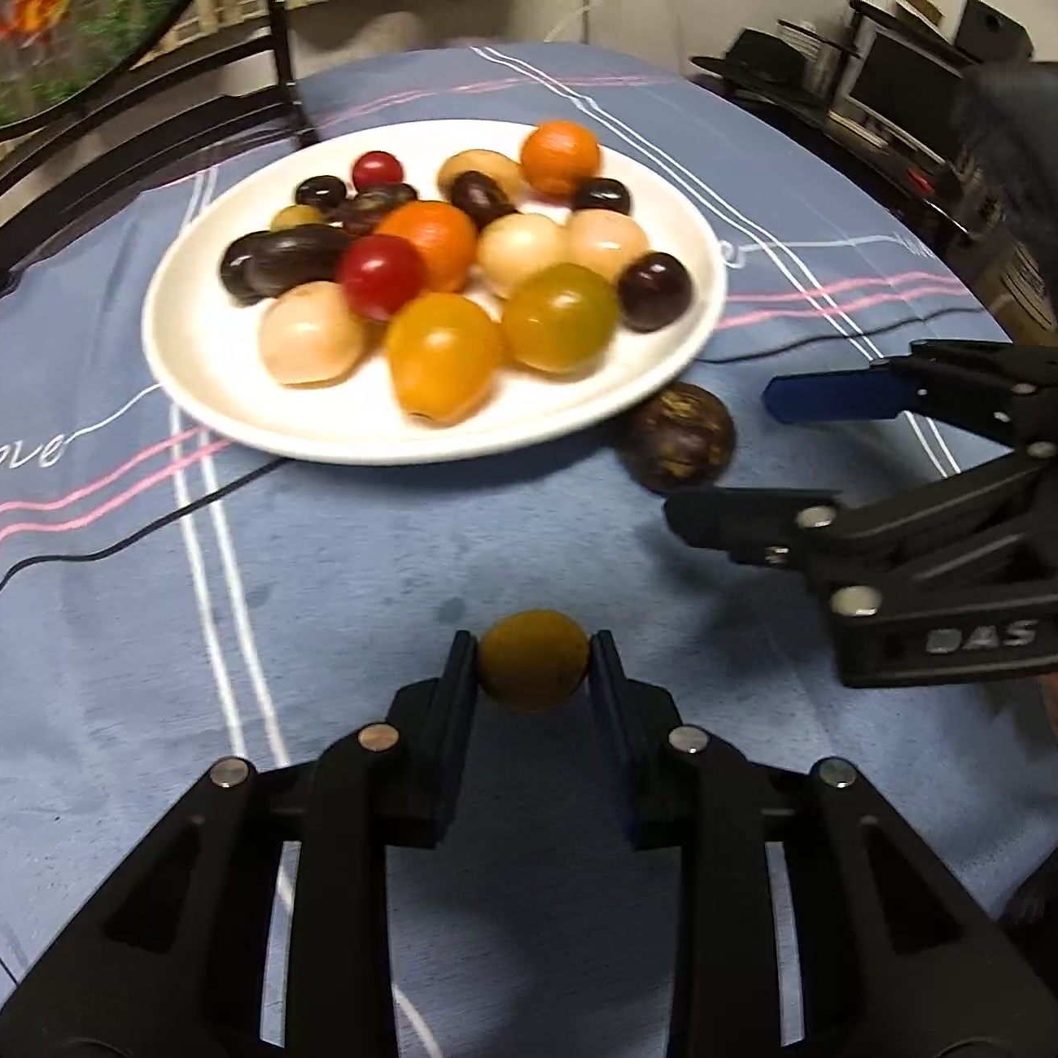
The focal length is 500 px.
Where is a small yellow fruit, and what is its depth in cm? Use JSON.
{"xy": [532, 659], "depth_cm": 11.0}
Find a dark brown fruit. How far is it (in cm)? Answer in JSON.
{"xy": [474, 192], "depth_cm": 17.9}
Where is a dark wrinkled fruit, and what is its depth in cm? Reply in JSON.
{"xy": [682, 439], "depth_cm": 15.3}
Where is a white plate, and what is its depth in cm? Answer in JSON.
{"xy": [203, 354], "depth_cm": 16.0}
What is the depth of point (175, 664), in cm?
12.9
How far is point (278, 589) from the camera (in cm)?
14.6
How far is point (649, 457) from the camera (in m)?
0.157
